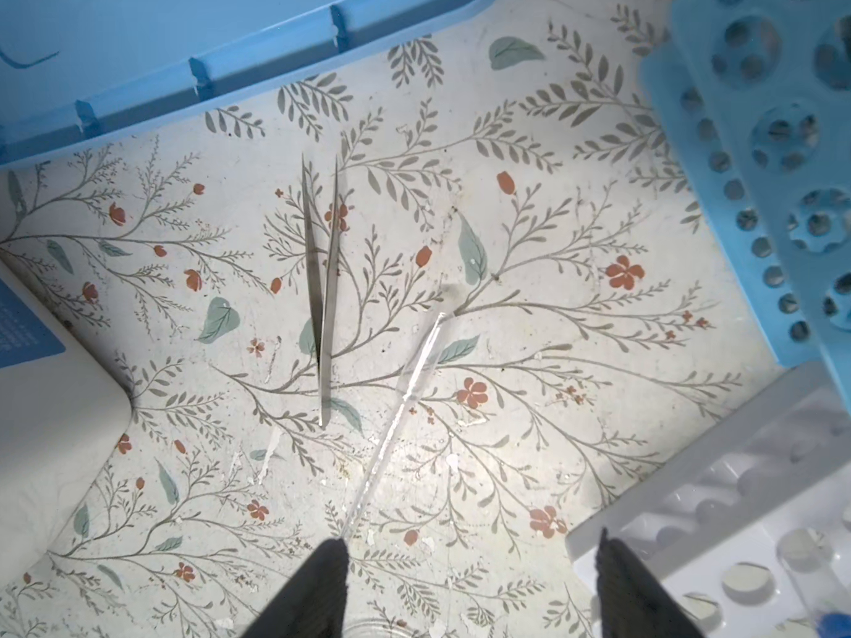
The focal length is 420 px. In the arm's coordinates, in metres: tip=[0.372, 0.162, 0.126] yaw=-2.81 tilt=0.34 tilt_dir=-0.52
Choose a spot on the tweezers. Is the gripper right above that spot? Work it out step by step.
Tweezers: at (322, 304)
Going straight down, the gripper lands at: (521, 383)
Offset right in the picture ≈ -0.103 m
Offset up in the picture ≈ 0.035 m
Picture right, in the arm's axes = (cos(yaw), sin(yaw)) = (cos(-2.81), sin(-2.81)) = (-0.946, -0.326)
Picture up, in the arm's axes = (-sin(yaw), cos(yaw)) = (0.326, -0.946)
Move = offset right × picture right + offset up × picture up = -0.103 × (-0.946, -0.326) + 0.035 × (0.326, -0.946) = (0.109, 0.000) m
Goal = tip + move = (0.372, 0.162) + (0.109, 0.000) = (0.481, 0.162) m
Length of the move = √(0.109² + 0.000²) = 0.109 m
Lined up (within 0.02 m)? 0.109 ≥ 0.02, so no
